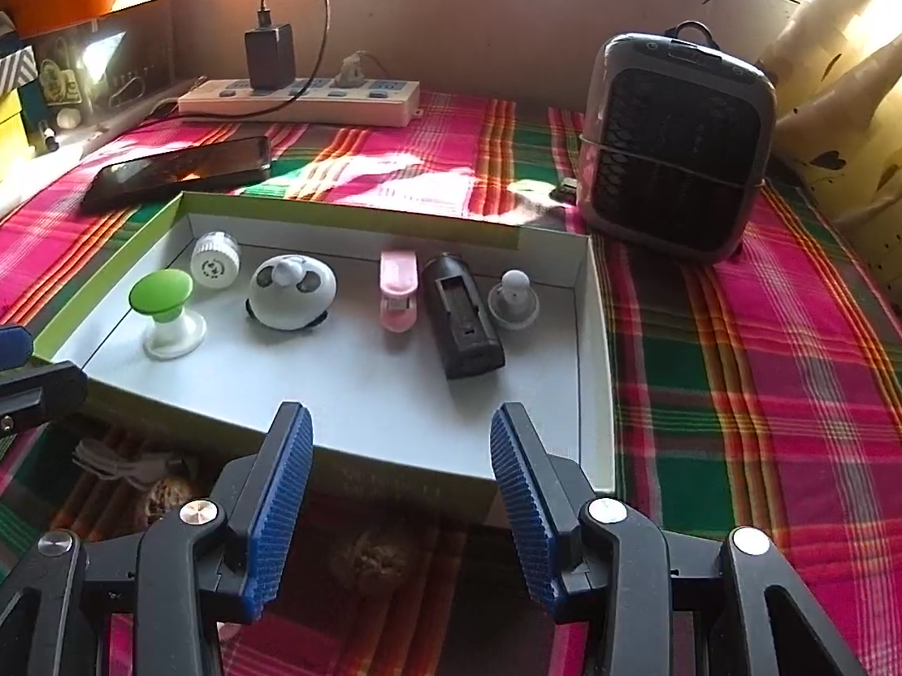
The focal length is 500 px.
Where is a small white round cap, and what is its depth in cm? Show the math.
Position in the image: (215, 255)
Edge pixels: (214, 231), (214, 291)
Span in pixels = 291 − 231 = 60 px
Physical span ≈ 3.3 cm
Distance from the camera = focal length × physical span / span in pixels = 500 × 3.3 / 60 = 27.5 cm
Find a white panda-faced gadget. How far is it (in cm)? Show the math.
Position in the image: (290, 292)
Edge pixels: (283, 333), (299, 254)
Span in pixels = √((299 − 283)² + (333 − 254)²) = 81 px
Physical span ≈ 4.0 cm
Distance from the camera = focal length × physical span / span in pixels = 500 × 4.0 / 81 = 24.7 cm
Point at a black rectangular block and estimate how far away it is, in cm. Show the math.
Position in the image: (460, 322)
Edge pixels: (431, 324), (484, 308)
Span in pixels = √((484 − 431)² + (324 − 308)²) = 55 px
Physical span ≈ 2.6 cm
Distance from the camera = focal length × physical span / span in pixels = 500 × 2.6 / 55 = 23.6 cm
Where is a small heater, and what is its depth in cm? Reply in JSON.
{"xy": [676, 160], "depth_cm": 25.1}
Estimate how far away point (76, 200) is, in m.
0.36
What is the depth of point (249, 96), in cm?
47.4
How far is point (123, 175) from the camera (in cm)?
36.9
